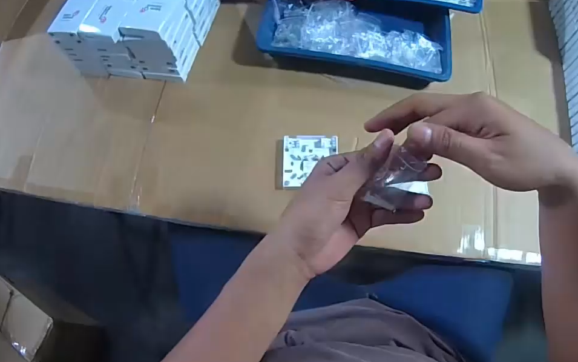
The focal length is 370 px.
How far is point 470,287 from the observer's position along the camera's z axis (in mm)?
541

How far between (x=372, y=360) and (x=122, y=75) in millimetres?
660

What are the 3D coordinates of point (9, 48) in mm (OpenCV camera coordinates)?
(-733, -359, 727)

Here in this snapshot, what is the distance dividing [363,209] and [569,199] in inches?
7.50

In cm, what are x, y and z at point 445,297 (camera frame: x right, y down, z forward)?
(23.8, 17.4, 51.2)

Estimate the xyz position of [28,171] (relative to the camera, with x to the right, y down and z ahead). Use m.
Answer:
(-0.525, -0.030, 0.616)

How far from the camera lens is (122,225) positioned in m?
1.34

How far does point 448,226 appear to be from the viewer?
55.4cm

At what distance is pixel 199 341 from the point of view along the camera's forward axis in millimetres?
326

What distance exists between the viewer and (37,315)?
881 millimetres

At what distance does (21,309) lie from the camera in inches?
34.92

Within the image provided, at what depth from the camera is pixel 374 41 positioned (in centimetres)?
62.9

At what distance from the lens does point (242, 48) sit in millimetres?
675

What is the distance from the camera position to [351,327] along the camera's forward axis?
400mm
